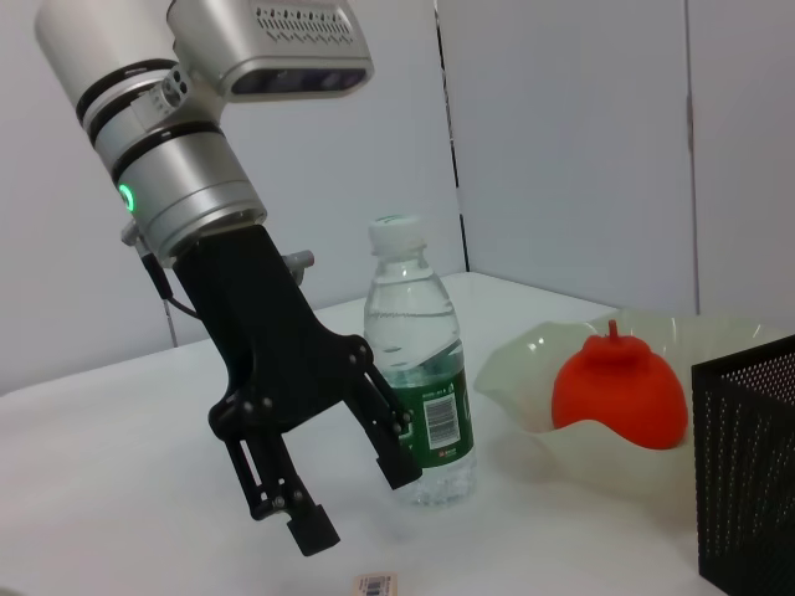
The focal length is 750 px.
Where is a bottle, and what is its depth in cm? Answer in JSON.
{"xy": [415, 373], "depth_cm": 43.9}
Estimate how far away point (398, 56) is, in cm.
94.3
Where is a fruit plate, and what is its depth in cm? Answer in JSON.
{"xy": [521, 373], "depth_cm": 55.0}
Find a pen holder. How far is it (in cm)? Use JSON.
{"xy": [745, 465], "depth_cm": 32.2}
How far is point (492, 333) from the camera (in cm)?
77.5
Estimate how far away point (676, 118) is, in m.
0.66
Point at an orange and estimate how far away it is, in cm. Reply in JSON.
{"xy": [619, 391], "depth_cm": 48.1}
